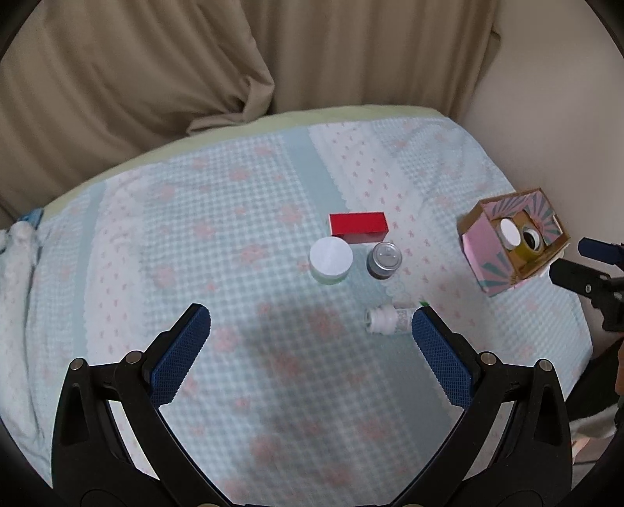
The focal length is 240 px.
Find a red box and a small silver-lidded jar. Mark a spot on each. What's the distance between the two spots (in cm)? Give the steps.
Red box: at (358, 227), depth ≈ 41.0 cm
Small silver-lidded jar: at (383, 259), depth ≈ 38.2 cm
Gap across the image ≈ 6.6 cm
Depth gap = 41.0 − 38.2 = 2.8 cm
Total distance = √(gap across the image² + depth gap²) = √(6.6² + 2.8²) = 7.2 cm
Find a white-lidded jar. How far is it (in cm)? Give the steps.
Location: (330, 259)
Edge pixels: (328, 237), (334, 282)
Apparent size = √((334 − 328)² + (282 − 237)²) = 45 px
Real size ≈ 7.4 cm
Distance = focal length × real size / apparent size = 240 × 7.4 / 45 = 39.5 cm
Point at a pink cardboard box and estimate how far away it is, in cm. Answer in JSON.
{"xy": [488, 257], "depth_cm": 37.1}
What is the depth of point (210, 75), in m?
0.477
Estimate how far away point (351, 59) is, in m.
0.590
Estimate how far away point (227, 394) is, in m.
0.287
